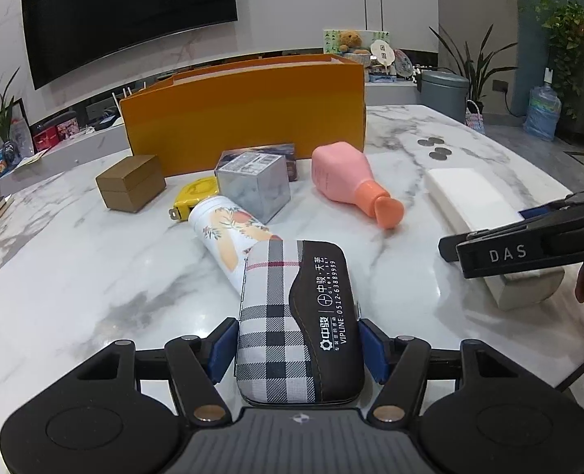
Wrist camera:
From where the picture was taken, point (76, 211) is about 33 centimeters away.
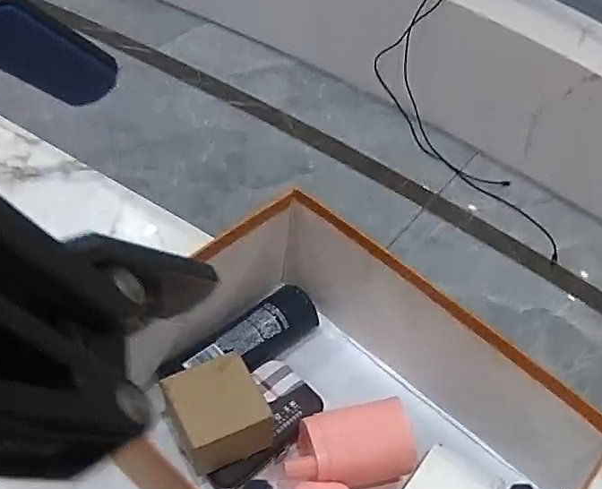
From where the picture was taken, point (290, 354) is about 53 centimeters away.
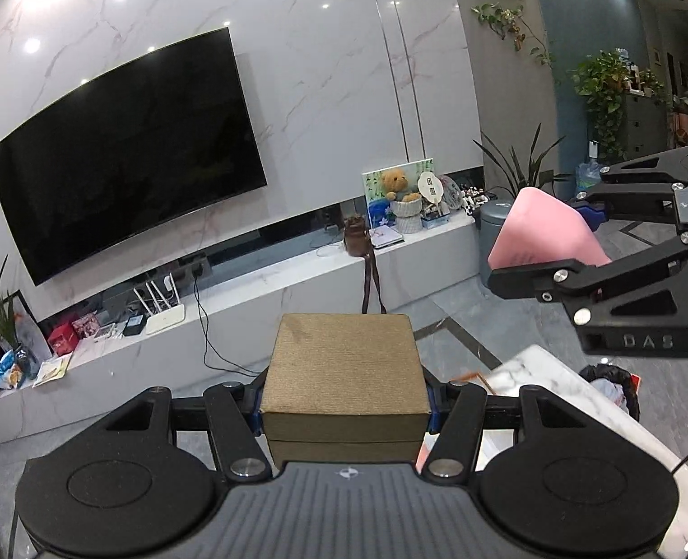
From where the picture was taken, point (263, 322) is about 135 centimeters away.
